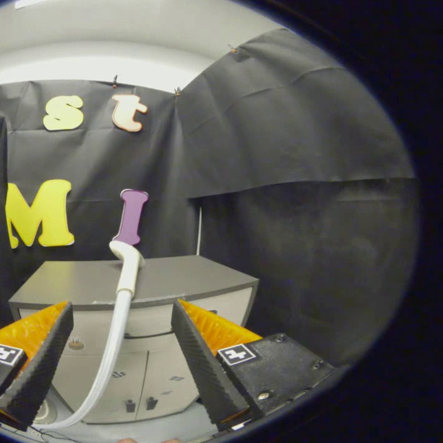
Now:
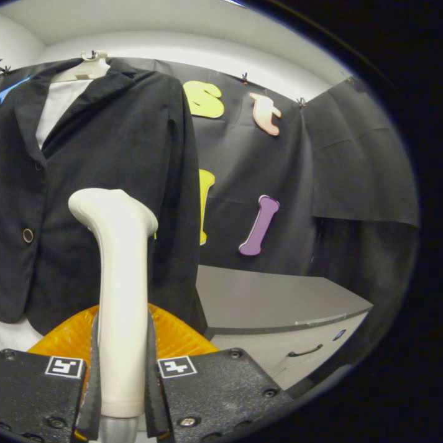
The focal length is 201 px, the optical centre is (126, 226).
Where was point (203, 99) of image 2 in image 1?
[64, 113]
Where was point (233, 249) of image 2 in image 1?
[106, 242]
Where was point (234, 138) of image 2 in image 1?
[92, 143]
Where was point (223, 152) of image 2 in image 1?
[81, 158]
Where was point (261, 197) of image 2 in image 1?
[122, 191]
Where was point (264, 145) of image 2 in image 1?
[124, 142]
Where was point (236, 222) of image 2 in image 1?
[102, 218]
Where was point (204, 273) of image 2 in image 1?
[45, 269]
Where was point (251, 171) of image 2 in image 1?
[109, 170]
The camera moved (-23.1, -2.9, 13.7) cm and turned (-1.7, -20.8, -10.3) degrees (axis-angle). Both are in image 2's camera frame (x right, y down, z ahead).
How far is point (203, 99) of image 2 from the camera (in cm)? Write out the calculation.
Same point in image 1: (64, 113)
Lens distortion: too large to triangulate
Estimated depth: about 65.6 cm
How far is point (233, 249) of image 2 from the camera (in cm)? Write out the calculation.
Same point in image 1: (106, 242)
Lens distortion: too large to triangulate
Estimated depth: about 73.6 cm
